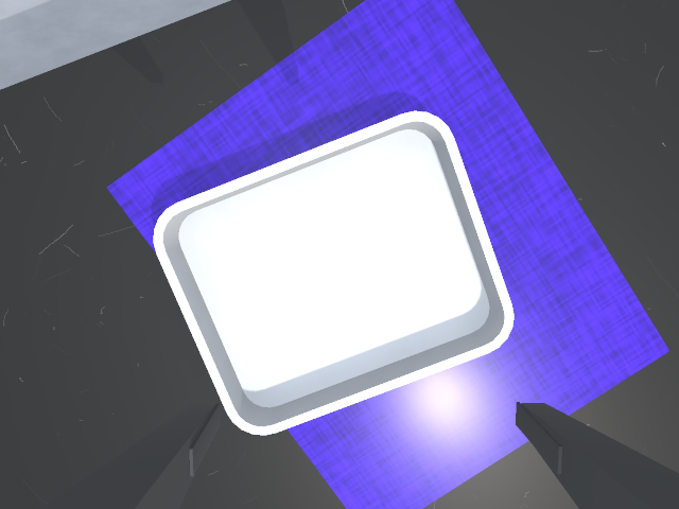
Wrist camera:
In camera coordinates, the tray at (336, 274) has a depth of 0.37 meters.
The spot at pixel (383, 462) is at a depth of 0.39 meters.
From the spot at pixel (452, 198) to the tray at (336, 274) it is 0.12 meters.
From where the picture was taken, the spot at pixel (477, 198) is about 0.37 meters away.
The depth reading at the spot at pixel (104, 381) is 0.38 meters.
